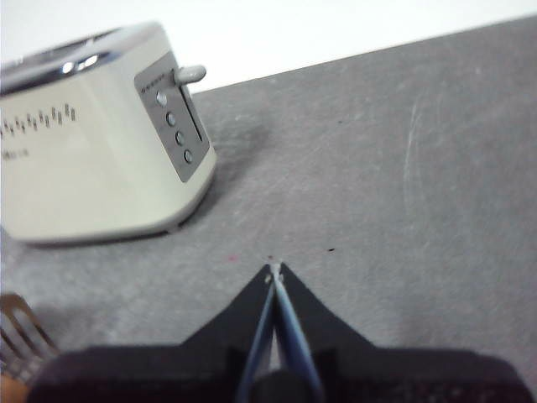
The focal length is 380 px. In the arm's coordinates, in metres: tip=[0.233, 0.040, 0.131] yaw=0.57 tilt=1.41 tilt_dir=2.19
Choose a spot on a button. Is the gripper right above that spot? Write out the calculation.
Button: pixel (171, 119)
Spot straight below the gripper: below the picture
Gap right in the picture ~ -0.106 m
Gap up in the picture ~ 0.261 m
Picture right, in the arm's axes = (cos(yaw), sin(yaw)) = (cos(0.57), sin(0.57)) = (0.842, 0.540)
Picture up, in the arm's axes = (-sin(yaw), cos(yaw)) = (-0.540, 0.842)
Move = gap right * picture right + gap up * picture up = -0.106 * (0.842, 0.540) + 0.261 * (-0.540, 0.842) = (-0.230, 0.163) m
New position = tip + move = (0.233, 0.040) + (-0.230, 0.163) = (0.003, 0.203) m
Length of the move = sqrt((-0.230)**2 + 0.163**2) = 0.282 m
Lined up (within 0.02 m)? 0.282 >= 0.02, so no
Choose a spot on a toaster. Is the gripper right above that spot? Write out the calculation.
Toaster: pixel (84, 159)
Spot straight below the gripper: below the picture
Gap right in the picture ~ -0.176 m
Gap up in the picture ~ 0.213 m
Picture right, in the arm's axes = (cos(yaw), sin(yaw)) = (cos(0.57), sin(0.57)) = (0.842, 0.540)
Picture up, in the arm's axes = (-sin(yaw), cos(yaw)) = (-0.540, 0.842)
Move = gap right * picture right + gap up * picture up = -0.176 * (0.842, 0.540) + 0.213 * (-0.540, 0.842) = (-0.263, 0.084) m
New position = tip + move = (0.233, 0.040) + (-0.263, 0.084) = (-0.030, 0.124) m
Length of the move = sqrt((-0.263)**2 + 0.084**2) = 0.276 m
Lined up (within 0.02 m)? 0.276 >= 0.02, so no
